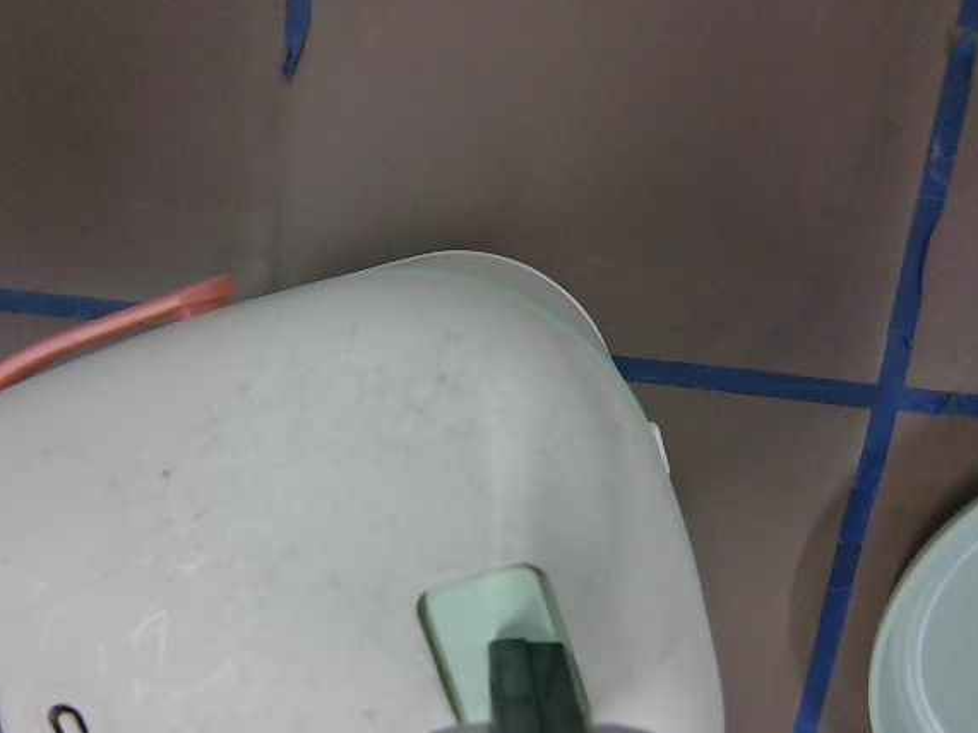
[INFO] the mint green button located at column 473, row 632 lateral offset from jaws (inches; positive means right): -0.4
